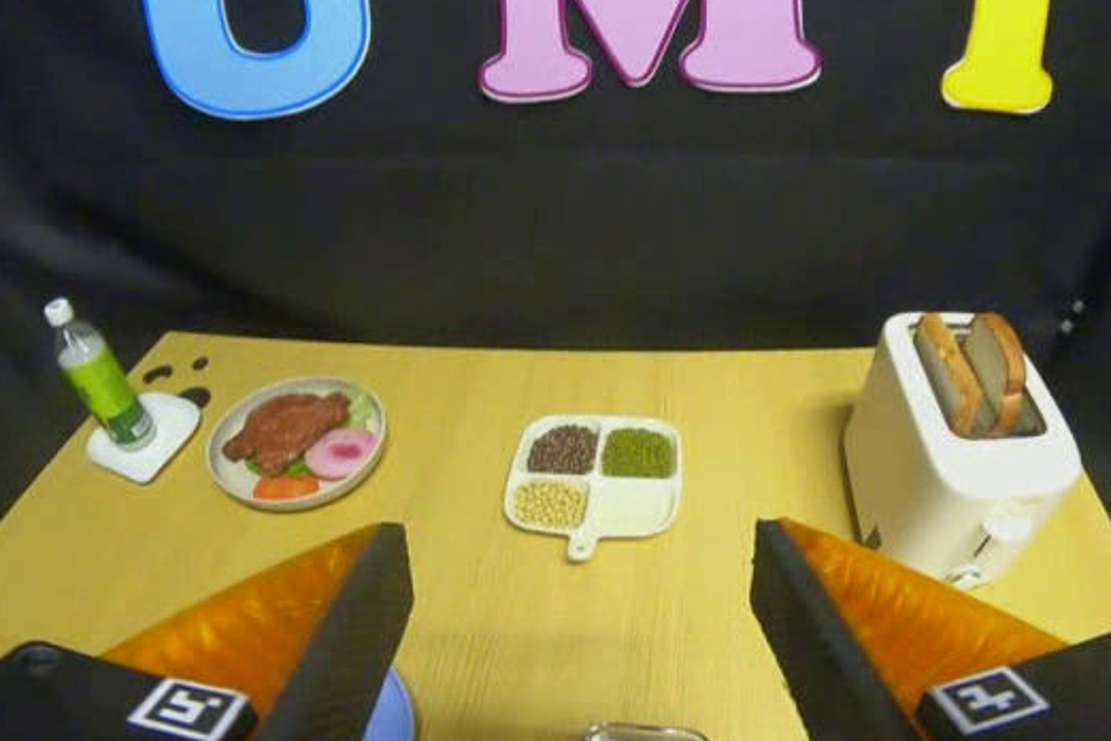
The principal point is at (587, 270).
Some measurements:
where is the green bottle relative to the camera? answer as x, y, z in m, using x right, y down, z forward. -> (-0.529, 0.118, 0.607)
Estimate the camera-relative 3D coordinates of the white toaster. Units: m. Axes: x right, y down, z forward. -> (0.232, 0.161, 0.375)
